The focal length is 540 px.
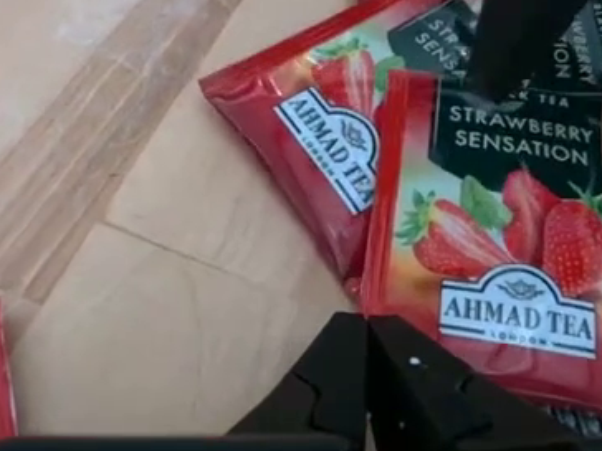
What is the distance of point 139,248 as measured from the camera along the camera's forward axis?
0.370 ft

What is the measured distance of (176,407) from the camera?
100 millimetres

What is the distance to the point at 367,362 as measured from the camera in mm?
82

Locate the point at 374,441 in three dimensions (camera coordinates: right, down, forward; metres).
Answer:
(0.013, 0.039, 0.094)

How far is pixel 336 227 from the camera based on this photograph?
11.7 cm

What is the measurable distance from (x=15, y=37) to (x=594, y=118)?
142 mm

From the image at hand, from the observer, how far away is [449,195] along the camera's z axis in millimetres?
118

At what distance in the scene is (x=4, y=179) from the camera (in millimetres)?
115

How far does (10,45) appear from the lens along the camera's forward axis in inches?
5.14

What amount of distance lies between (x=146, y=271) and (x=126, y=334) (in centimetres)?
1.4

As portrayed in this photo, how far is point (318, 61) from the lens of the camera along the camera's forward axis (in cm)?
13.4

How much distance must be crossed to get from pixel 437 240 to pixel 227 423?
0.186 feet

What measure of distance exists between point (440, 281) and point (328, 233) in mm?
26

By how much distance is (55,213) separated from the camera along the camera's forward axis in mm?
113

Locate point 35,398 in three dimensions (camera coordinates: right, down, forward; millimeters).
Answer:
(-48, 32, 97)

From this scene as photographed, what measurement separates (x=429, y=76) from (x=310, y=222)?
1.88 inches

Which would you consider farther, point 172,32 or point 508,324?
point 172,32

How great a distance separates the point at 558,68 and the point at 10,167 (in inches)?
5.22

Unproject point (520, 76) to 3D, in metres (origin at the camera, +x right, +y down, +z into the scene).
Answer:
(0.046, -0.031, 0.110)

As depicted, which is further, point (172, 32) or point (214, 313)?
point (172, 32)
